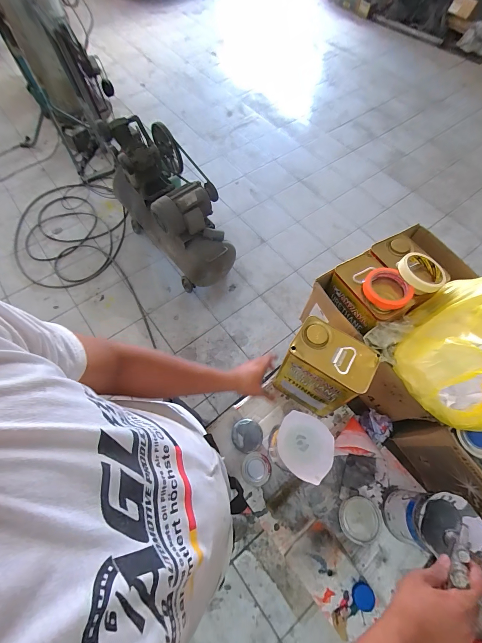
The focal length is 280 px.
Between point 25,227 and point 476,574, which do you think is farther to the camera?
point 25,227

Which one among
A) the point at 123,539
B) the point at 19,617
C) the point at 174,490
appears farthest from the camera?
the point at 174,490

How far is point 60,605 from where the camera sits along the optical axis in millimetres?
170

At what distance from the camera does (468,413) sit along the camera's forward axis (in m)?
0.490

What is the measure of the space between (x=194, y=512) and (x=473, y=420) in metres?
0.485

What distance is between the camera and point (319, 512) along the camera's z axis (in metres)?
0.659

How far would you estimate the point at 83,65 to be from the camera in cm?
134.4

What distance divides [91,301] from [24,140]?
1340mm

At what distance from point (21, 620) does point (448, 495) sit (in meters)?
0.688

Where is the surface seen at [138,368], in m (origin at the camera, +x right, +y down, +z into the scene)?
(-0.165, 0.075, 0.454)

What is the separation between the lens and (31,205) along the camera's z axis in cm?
180.4

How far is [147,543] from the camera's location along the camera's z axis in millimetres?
254

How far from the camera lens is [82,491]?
0.725 ft

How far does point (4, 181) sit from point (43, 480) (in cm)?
240.8

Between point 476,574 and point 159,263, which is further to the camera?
point 159,263

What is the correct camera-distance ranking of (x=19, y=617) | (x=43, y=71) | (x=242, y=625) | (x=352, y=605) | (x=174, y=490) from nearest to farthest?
(x=19, y=617) < (x=174, y=490) < (x=352, y=605) < (x=242, y=625) < (x=43, y=71)

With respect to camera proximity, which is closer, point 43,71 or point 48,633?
point 48,633

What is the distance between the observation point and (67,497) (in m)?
0.209

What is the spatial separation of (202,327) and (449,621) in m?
1.453

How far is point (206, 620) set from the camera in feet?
3.653

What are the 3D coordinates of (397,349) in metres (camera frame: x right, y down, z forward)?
(0.335, 0.060, 0.605)

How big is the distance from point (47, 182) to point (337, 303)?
2105 mm

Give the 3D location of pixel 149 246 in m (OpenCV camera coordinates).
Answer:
(-0.549, -0.448, 1.695)
